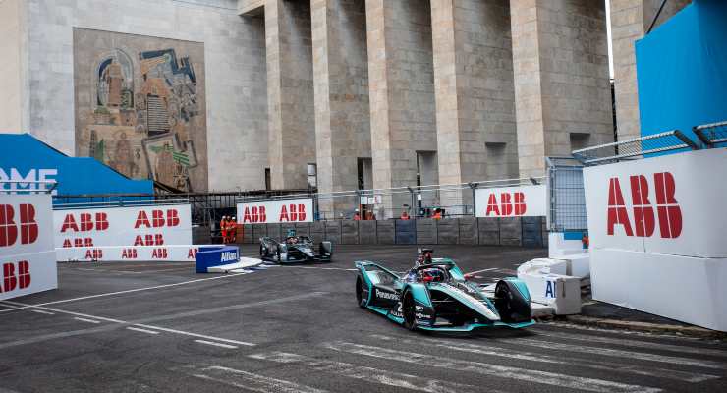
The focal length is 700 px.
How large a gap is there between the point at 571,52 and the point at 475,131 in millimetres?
6462

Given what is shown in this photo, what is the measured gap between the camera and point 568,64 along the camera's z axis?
114 feet

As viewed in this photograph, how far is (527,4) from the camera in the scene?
34.0 meters

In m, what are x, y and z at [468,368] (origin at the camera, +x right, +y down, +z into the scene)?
(1.17, 1.94, 7.88)

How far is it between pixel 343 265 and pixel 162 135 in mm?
31313

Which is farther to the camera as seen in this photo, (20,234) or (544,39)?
(544,39)

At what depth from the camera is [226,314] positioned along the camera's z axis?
1302 centimetres

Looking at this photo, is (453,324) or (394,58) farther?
(394,58)

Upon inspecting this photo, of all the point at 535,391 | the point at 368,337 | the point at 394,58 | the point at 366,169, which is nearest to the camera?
the point at 535,391

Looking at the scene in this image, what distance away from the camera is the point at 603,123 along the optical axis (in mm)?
36406

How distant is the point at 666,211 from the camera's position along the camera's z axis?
10.9 metres

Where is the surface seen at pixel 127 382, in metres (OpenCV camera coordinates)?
(-2.62, 2.07, 7.78)

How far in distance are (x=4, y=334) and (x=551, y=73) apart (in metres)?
28.3

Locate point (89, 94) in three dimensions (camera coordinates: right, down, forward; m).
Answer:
(-18.18, -6.76, 46.59)

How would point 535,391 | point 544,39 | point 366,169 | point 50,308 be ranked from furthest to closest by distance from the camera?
point 366,169 → point 544,39 → point 50,308 → point 535,391

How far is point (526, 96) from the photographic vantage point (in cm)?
3422

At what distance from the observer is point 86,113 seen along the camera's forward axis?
46469 millimetres

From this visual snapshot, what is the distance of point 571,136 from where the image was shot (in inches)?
1414

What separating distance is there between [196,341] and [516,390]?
5.28 m

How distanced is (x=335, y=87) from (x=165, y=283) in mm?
28547

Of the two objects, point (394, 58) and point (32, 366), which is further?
point (394, 58)

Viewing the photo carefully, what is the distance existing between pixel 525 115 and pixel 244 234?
1729cm

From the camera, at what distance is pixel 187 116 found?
51.0m
